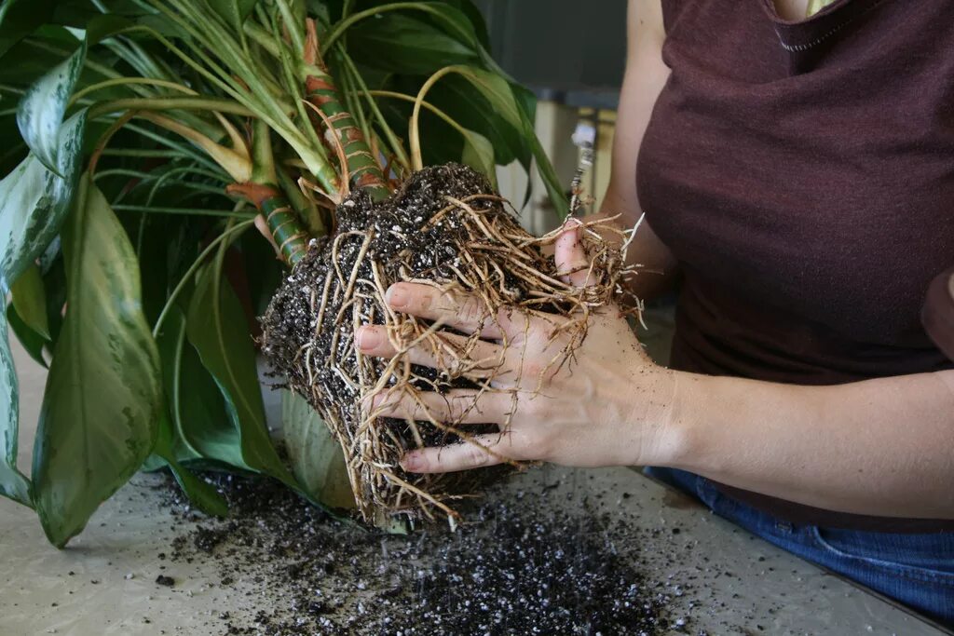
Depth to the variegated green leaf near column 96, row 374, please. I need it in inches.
Looks like 28.0 inches.
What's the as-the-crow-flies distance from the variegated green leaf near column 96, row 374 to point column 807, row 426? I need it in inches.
roughly 15.5 inches
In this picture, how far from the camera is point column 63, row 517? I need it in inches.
Looks like 28.2 inches.
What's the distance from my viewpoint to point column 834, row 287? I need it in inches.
28.1 inches.
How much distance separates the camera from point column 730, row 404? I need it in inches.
Around 25.3 inches.
